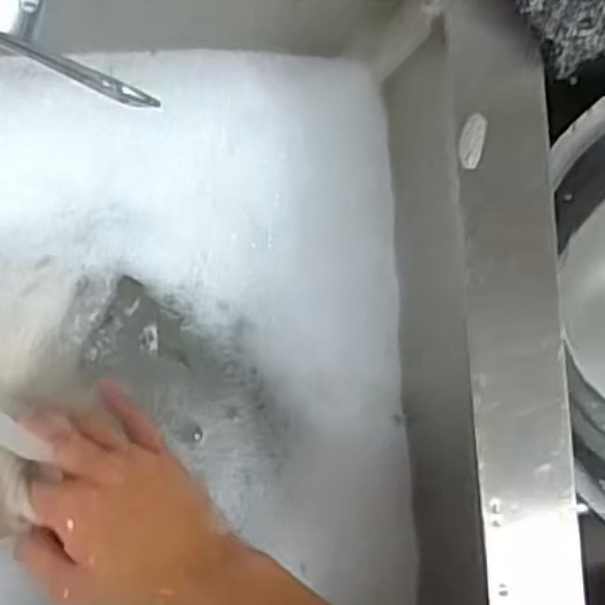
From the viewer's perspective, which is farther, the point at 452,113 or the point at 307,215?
the point at 307,215

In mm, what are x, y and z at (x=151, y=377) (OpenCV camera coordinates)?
(-98, 49, 507)

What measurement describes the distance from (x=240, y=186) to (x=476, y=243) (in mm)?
152

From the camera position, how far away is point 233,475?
497 millimetres

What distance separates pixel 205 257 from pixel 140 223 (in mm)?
45

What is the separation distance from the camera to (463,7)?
409 mm

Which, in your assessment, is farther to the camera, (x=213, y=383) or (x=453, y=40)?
(x=213, y=383)

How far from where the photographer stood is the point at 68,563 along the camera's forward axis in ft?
1.244

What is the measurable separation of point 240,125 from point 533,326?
0.670 ft

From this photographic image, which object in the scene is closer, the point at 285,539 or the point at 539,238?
the point at 539,238

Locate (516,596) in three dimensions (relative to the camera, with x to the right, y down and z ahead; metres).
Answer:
(0.107, 0.148, 0.403)

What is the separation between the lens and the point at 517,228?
1.349 ft

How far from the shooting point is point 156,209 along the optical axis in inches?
19.00

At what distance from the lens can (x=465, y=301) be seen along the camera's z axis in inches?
16.12

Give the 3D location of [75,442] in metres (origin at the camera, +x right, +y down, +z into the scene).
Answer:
(-0.119, 0.073, 0.407)

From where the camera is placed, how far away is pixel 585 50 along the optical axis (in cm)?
41.1

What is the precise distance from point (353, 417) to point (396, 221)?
0.127m

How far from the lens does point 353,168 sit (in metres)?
0.499

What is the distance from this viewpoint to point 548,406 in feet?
1.339

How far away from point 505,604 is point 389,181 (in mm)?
255

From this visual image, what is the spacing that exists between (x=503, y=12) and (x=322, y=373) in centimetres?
23.0
